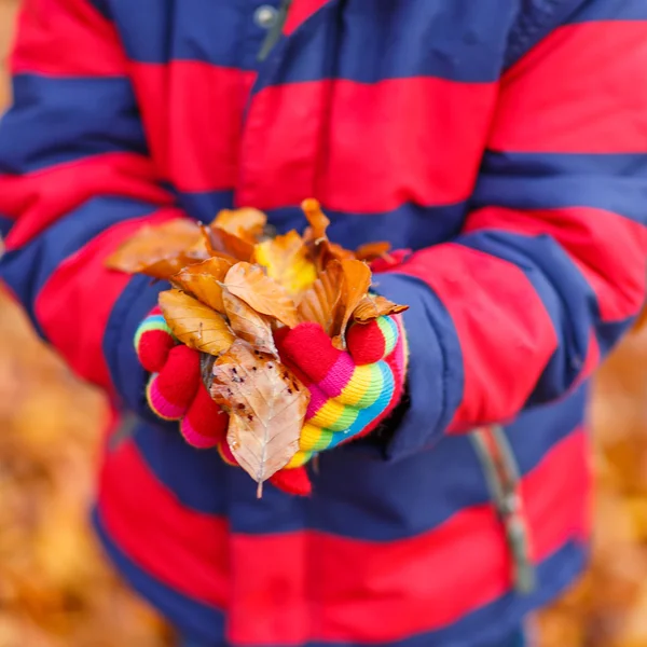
breadth of the rainbow striped mitten @ <345, 380>: 9.1 cm
Distance (the rainbow striped mitten @ <345, 380>, the jacket cuff @ <423, 368>): 7.1 cm
